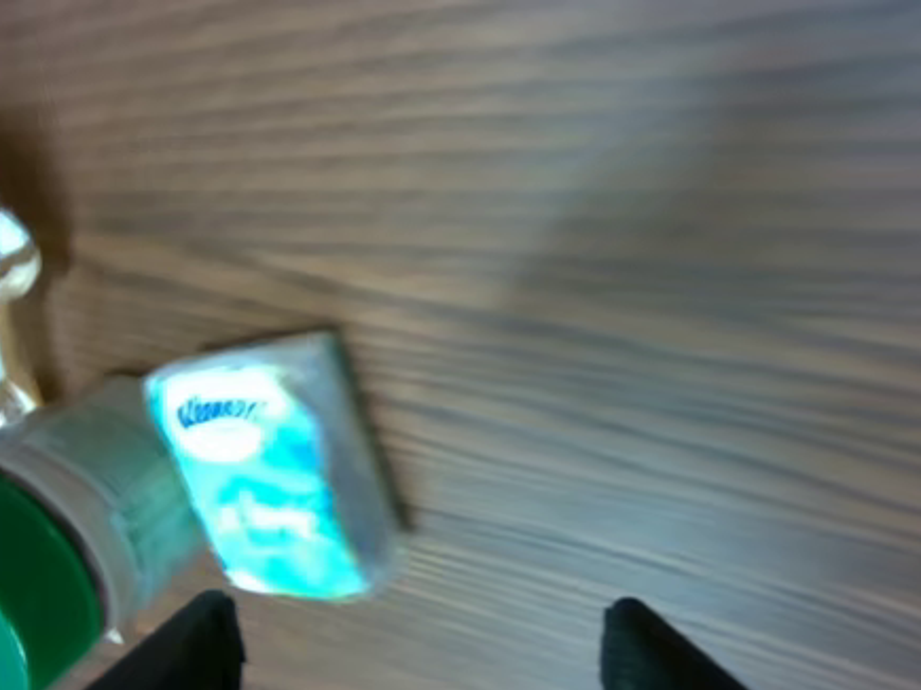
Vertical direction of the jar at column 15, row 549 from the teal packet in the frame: down
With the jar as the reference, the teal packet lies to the right in the picture.
